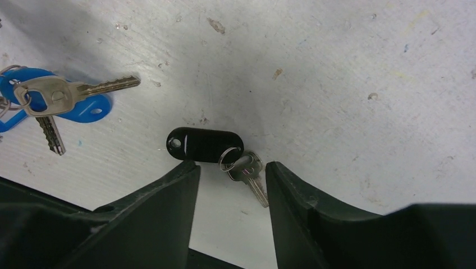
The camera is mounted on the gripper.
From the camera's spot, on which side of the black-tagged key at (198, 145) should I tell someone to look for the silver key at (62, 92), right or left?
left
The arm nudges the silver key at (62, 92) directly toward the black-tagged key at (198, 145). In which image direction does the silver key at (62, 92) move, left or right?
right
